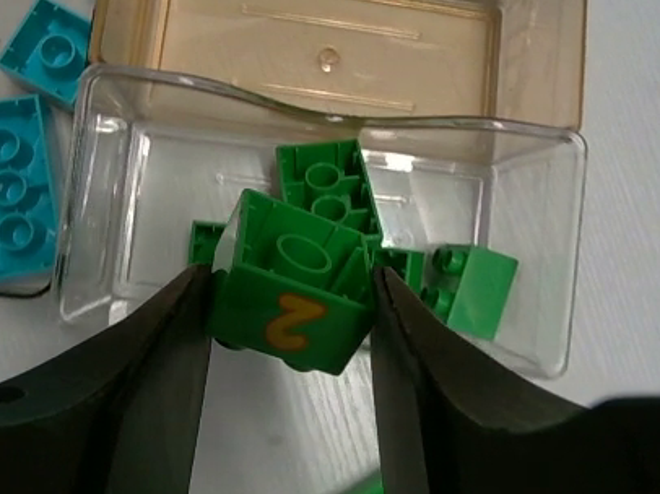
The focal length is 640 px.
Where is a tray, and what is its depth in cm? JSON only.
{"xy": [168, 145], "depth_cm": 25.6}
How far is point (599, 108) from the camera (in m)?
0.29
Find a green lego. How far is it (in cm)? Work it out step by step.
Position in the image: (468, 291)
Endpoints: (435, 278), (506, 300)
Span in pixels = sqrt((506 - 435)^2 + (300 - 278)^2) = 74 px
Real span ≈ 2.9 cm
Depth = focal length * real span / span in pixels = 640 * 2.9 / 74 = 25.1 cm
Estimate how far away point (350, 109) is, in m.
0.27
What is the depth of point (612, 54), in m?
0.29
